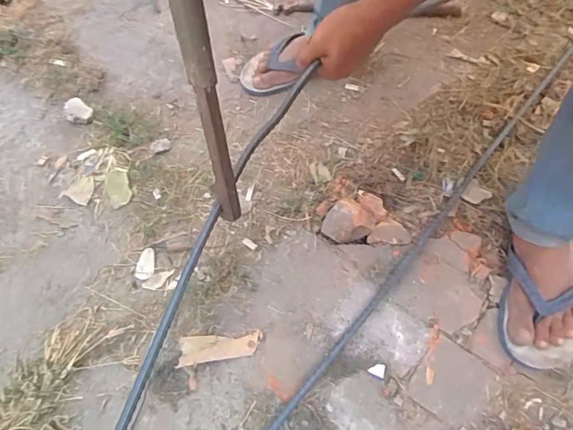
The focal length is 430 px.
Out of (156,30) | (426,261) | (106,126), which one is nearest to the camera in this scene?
(426,261)

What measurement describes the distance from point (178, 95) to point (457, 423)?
72.5 centimetres

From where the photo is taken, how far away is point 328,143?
761mm

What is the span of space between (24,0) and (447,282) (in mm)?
1110

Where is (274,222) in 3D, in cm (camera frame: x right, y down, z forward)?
(-1.9, 1.2, 68.4)

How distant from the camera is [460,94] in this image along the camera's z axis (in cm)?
79.5

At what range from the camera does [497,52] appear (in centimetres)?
84.4

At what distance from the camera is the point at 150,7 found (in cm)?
97.4

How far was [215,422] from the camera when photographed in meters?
0.553

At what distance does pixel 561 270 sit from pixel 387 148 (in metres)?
0.324

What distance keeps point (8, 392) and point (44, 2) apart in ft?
2.861

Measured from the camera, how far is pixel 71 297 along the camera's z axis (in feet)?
2.117

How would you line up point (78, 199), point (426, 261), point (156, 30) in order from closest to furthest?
1. point (426, 261)
2. point (78, 199)
3. point (156, 30)

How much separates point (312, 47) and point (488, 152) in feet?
1.246

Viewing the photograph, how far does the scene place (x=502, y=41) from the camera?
0.857m

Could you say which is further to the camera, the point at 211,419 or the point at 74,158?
the point at 74,158

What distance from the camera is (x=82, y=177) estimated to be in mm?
751

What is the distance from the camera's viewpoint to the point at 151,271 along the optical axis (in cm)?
65.7

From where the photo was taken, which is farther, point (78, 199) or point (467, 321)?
point (78, 199)

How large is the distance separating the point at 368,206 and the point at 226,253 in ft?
0.776

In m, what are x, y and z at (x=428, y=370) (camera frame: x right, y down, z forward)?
(0.186, 0.204, 0.560)

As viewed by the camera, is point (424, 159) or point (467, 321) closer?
point (467, 321)

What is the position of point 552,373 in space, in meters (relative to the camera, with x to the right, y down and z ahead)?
(0.352, 0.210, 0.563)
